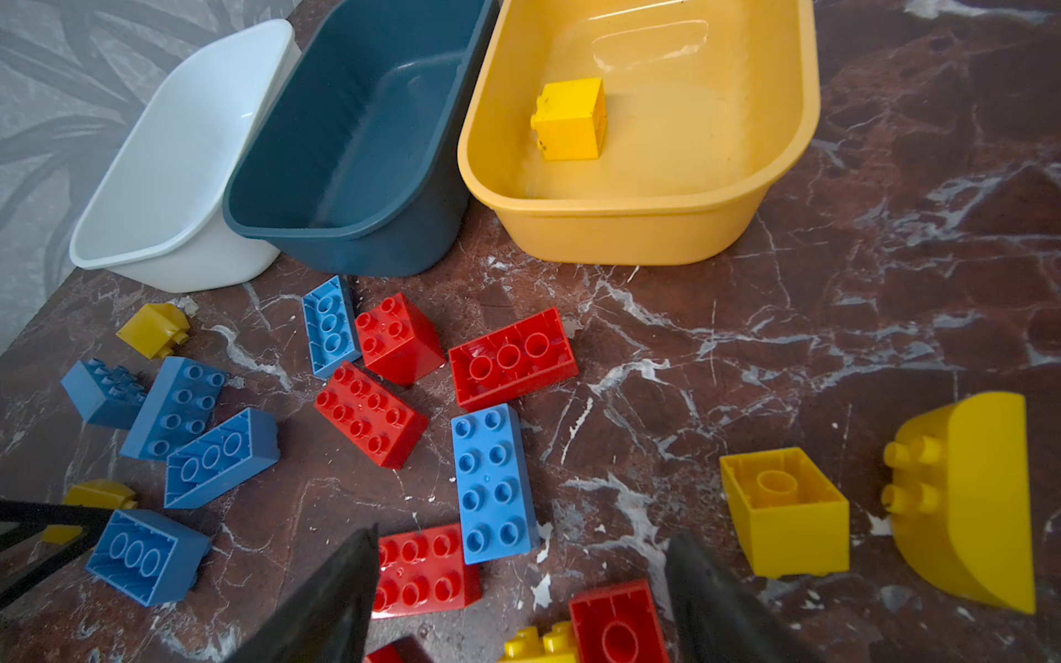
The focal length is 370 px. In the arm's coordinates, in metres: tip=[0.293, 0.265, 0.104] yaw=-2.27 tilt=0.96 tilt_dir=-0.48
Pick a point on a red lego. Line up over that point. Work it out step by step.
Red lego: pixel (381, 424)
Going straight down, the gripper lands at: (572, 540)
Gap right in the image ≈ -0.099 m
Gap up in the image ≈ 0.054 m
Image right, in the arm's axes = (cos(yaw), sin(yaw)) = (cos(-2.27), sin(-2.27)) = (-0.644, -0.765)
Image up, in the arm's axes = (-sin(yaw), cos(yaw)) = (0.765, -0.644)
Move = gap right × image right + gap up × image up = -0.099 × (-0.644, -0.765) + 0.054 × (0.765, -0.644) = (0.105, 0.041) m
Goal = tip + move = (0.293, 0.265) + (0.105, 0.041) = (0.398, 0.306) m
Length of the move = √(0.105² + 0.041²) = 0.113 m
Lined up to begin with (within 0.02 m)? 0.113 ≥ 0.02, so no
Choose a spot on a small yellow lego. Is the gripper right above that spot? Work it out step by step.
Small yellow lego: pixel (569, 120)
Going straight down, the gripper lands at: (572, 540)
Gap right in the image ≈ 0.022 m
Gap up in the image ≈ 0.217 m
Image right, in the arm's axes = (cos(yaw), sin(yaw)) = (cos(-2.27), sin(-2.27)) = (-0.644, -0.765)
Image up, in the arm's axes = (-sin(yaw), cos(yaw)) = (0.765, -0.644)
Move = gap right × image right + gap up × image up = 0.022 × (-0.644, -0.765) + 0.217 × (0.765, -0.644) = (0.152, -0.157) m
Goal = tip + move = (0.293, 0.265) + (0.152, -0.157) = (0.445, 0.108) m
Length of the move = √(0.152² + (-0.157)²) = 0.219 m
Lined up (within 0.02 m)? 0.219 ≥ 0.02, so no
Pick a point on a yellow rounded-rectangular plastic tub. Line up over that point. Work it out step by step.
Yellow rounded-rectangular plastic tub: pixel (705, 67)
Going straight down, the gripper lands at: (572, 540)
Gap right in the image ≈ 0.114 m
Gap up in the image ≈ 0.268 m
Image right, in the arm's axes = (cos(yaw), sin(yaw)) = (cos(-2.27), sin(-2.27)) = (-0.644, -0.765)
Image up, in the arm's axes = (-sin(yaw), cos(yaw)) = (0.765, -0.644)
Move = gap right × image right + gap up × image up = 0.114 × (-0.644, -0.765) + 0.268 × (0.765, -0.644) = (0.132, -0.260) m
Goal = tip + move = (0.293, 0.265) + (0.132, -0.260) = (0.425, 0.005) m
Length of the move = √(0.132² + (-0.260)²) = 0.292 m
Lined up to begin with (within 0.02 m)? 0.292 ≥ 0.02, so no
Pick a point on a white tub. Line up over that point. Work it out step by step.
White tub: pixel (152, 231)
Going straight down, the gripper lands at: (572, 540)
Gap right in the image ≈ -0.365 m
Gap up in the image ≈ 0.239 m
Image right, in the arm's axes = (cos(yaw), sin(yaw)) = (cos(-2.27), sin(-2.27)) = (-0.644, -0.765)
Image up, in the arm's axes = (-sin(yaw), cos(yaw)) = (0.765, -0.644)
Move = gap right × image right + gap up × image up = -0.365 × (-0.644, -0.765) + 0.239 × (0.765, -0.644) = (0.418, 0.125) m
Goal = tip + move = (0.293, 0.265) + (0.418, 0.125) = (0.711, 0.390) m
Length of the move = √(0.418² + 0.125²) = 0.436 m
Lined up to begin with (within 0.02 m)? 0.436 ≥ 0.02, so no
